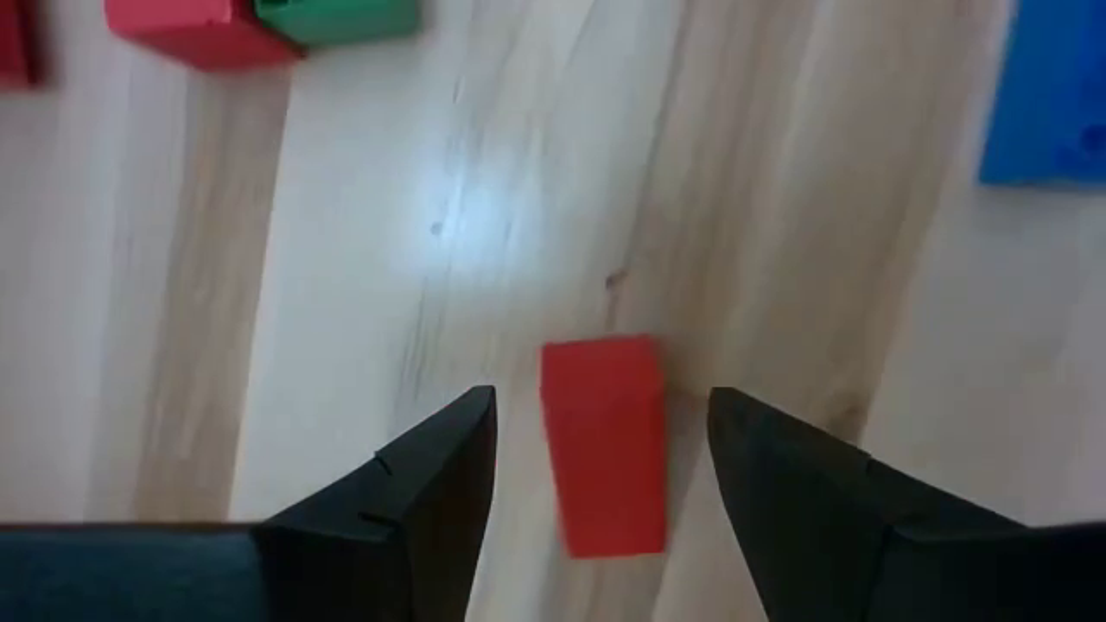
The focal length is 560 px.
(1) Tell me how long the small red block is, end to end.
[1] 12 centimeters [2] 6 centimeters [3] 25 centimeters
Solution: 2
(2) The small red block — how wide is it in reality? Round it.
Solution: 3 centimeters
(3) From this vantage point, how far off is the small red block?
[1] 25 centimeters [2] 14 centimeters [3] 8 centimeters
Solution: 2
